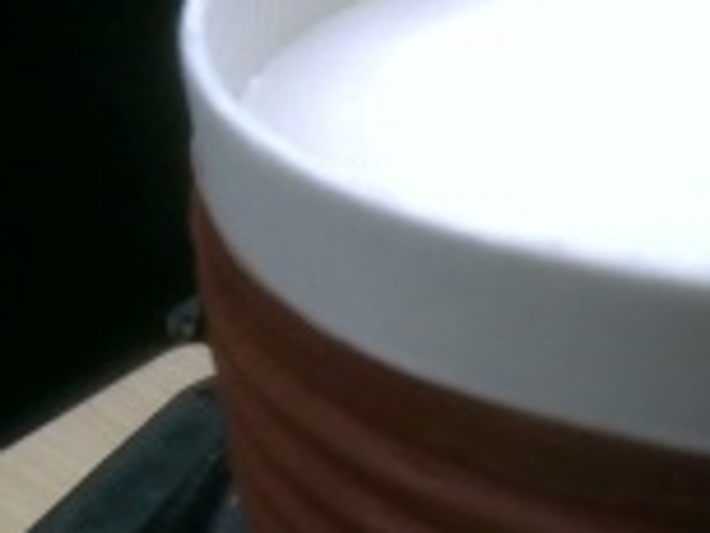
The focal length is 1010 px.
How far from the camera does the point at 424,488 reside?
0.048 metres

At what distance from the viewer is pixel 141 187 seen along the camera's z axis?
3.805ft

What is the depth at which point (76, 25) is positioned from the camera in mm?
1061

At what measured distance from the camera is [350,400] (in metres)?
0.050

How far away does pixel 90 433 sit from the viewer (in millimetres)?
716

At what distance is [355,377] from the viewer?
49 millimetres

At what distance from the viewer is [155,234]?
1188mm

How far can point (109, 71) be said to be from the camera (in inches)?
43.33

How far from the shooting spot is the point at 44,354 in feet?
3.686

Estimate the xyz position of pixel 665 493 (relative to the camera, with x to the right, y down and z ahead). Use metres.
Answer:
(0.013, 0.010, 0.042)
